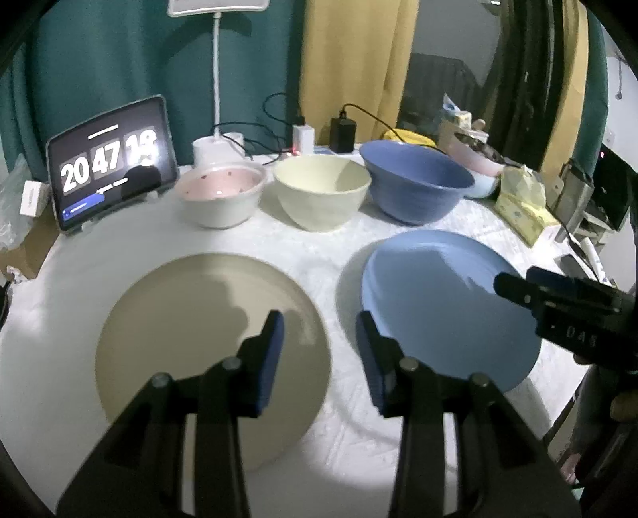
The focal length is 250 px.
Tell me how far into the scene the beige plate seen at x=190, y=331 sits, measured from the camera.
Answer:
18.4 centimeters
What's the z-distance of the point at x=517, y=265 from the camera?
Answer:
27.1 centimeters
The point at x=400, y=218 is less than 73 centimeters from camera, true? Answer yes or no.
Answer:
yes
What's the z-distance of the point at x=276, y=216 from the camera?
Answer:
32.1 centimeters
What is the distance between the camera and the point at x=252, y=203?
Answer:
27.8 centimeters
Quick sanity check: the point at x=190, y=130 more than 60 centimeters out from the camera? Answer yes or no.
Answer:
no
